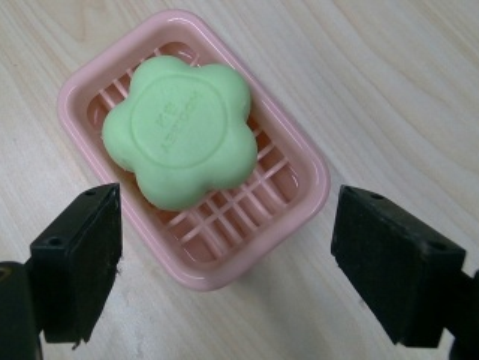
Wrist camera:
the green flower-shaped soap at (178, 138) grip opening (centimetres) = 6
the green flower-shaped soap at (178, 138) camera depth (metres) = 0.13
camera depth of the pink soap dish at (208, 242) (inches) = 6
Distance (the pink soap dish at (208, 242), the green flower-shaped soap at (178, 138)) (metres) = 0.06
